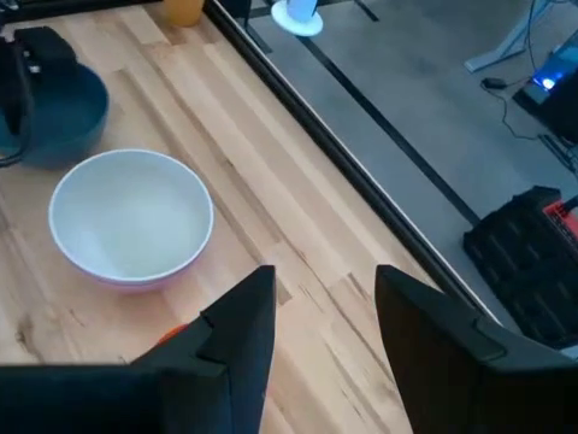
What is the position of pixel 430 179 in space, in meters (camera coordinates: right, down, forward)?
(0.656, -0.176, 1.806)

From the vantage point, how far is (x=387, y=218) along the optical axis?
57.2 centimetres

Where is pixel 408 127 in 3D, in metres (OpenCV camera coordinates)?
(0.595, -0.445, 1.934)

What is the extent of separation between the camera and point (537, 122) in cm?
229.3

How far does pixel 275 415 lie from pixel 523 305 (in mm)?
1398

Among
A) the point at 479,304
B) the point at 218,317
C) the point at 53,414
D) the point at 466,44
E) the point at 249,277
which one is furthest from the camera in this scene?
the point at 466,44

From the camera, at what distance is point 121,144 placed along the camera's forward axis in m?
0.520

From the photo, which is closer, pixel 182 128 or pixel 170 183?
pixel 170 183

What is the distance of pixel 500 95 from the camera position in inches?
90.89

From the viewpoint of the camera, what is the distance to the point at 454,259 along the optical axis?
159.3 centimetres

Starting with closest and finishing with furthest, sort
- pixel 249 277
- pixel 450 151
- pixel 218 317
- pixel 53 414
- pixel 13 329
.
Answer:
pixel 53 414
pixel 218 317
pixel 249 277
pixel 13 329
pixel 450 151

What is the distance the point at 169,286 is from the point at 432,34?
2.568 metres

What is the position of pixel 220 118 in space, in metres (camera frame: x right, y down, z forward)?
(-0.102, -0.147, 0.587)

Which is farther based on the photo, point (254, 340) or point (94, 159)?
point (94, 159)

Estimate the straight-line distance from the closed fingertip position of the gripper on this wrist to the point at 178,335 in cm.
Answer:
5.3

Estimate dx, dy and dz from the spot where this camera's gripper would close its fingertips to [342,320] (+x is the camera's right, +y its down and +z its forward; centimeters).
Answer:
(5.4, 10.8, 37.1)

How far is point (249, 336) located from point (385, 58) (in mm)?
2364

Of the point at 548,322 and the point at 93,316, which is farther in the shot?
the point at 548,322

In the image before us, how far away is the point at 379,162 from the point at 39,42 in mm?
1489

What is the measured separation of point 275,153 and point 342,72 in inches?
62.70

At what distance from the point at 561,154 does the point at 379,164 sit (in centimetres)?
125.7

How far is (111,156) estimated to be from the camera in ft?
1.347

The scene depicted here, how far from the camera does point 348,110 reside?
1873 mm

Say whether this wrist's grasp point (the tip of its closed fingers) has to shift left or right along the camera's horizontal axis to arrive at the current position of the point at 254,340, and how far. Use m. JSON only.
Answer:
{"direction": "left", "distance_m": 0.018}

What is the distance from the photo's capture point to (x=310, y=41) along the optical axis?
2.070 meters

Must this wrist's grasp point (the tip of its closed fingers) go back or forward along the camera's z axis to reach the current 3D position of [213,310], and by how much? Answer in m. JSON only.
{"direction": "back", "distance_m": 0.033}

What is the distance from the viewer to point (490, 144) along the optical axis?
2061 millimetres
